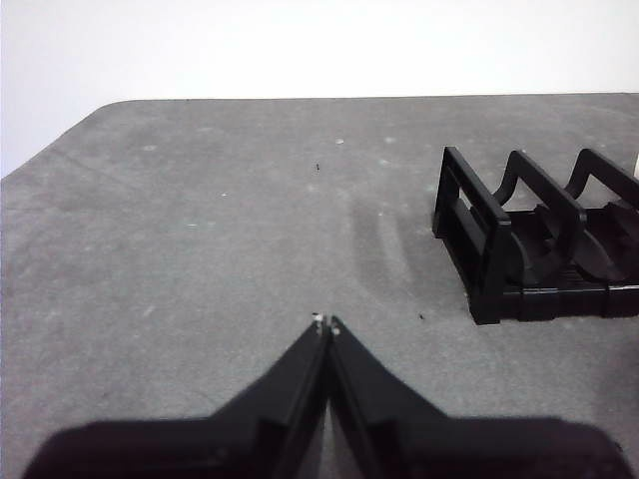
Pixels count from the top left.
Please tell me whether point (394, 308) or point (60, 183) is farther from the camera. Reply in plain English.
Seen from the camera, of point (394, 308) and point (60, 183) the further one is point (60, 183).
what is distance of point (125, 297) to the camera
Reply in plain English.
Point (125, 297) is at a depth of 32.1 cm.
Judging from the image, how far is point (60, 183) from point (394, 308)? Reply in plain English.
Going straight from point (60, 183) to point (394, 308) covers 38.1 cm.
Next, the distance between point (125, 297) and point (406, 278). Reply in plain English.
Measured point to point, point (125, 297) and point (406, 278) are 20.2 cm apart.
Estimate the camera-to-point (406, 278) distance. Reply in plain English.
The depth of point (406, 278) is 33.5 cm.
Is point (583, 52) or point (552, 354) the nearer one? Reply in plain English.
Of point (583, 52) and point (552, 354), the camera is closer to point (552, 354).
